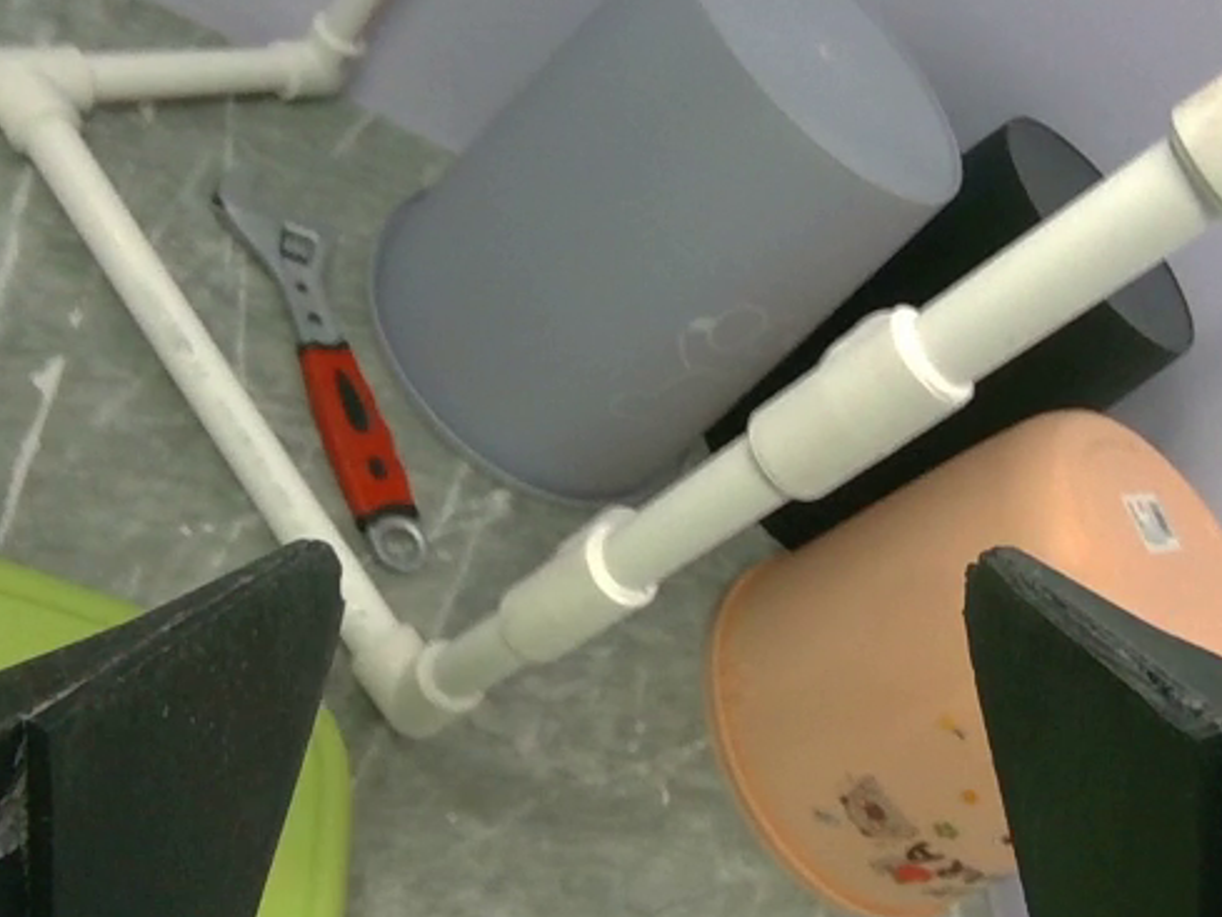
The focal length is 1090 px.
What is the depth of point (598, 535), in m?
0.402
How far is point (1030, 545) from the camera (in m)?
0.506
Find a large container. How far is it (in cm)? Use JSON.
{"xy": [715, 161], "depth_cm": 49.0}
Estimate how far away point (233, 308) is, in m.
0.568
